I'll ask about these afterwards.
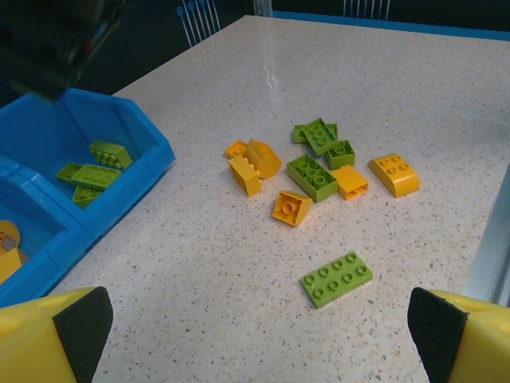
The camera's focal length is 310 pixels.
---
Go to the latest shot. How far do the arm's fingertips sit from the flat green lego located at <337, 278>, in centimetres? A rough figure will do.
approx. 23 cm
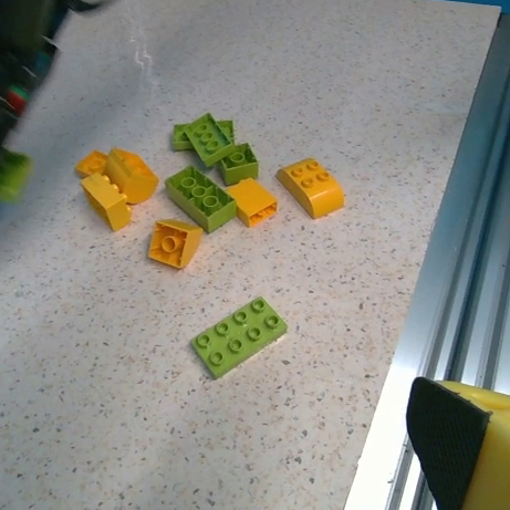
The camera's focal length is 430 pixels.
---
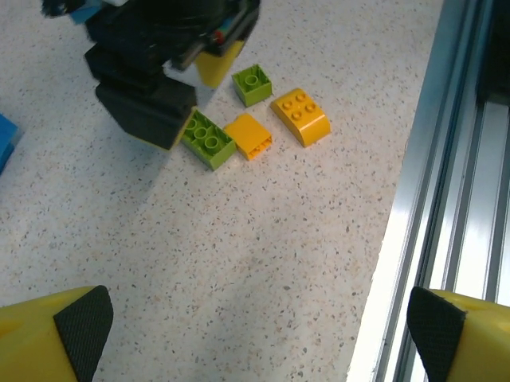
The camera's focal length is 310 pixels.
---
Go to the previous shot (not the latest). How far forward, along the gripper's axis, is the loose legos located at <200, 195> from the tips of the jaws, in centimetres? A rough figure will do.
approx. 30 cm
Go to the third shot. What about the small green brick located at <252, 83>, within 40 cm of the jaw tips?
yes
